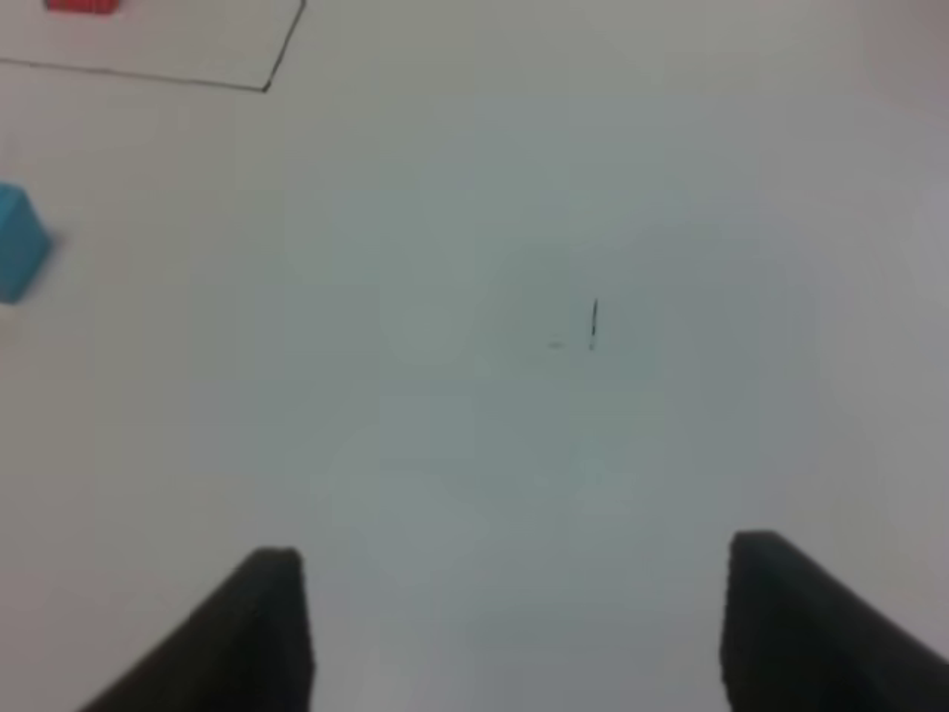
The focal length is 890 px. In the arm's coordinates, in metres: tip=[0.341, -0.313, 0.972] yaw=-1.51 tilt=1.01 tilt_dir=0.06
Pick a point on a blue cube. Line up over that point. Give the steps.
Blue cube: pixel (24, 241)
Going straight down, the gripper lands: below the image
Error right in the image ≈ -0.223 m
Error up in the image ≈ 0.259 m
Image right, in the arm's axes = (cos(yaw), sin(yaw)) = (cos(-1.51), sin(-1.51)) = (0.061, -0.998)
Image up, in the arm's axes = (-sin(yaw), cos(yaw)) = (0.998, 0.061)
Move = error right · image right + error up · image up = -0.223 · (0.061, -0.998) + 0.259 · (0.998, 0.061) = (0.245, 0.238) m
Target = tip + move = (0.341, -0.313) + (0.245, 0.238) = (0.586, -0.075) m
Distance to move = √(0.245² + 0.238²) = 0.342 m
Lined up already (within 0.02 m)? 0.342 ≥ 0.02, so no
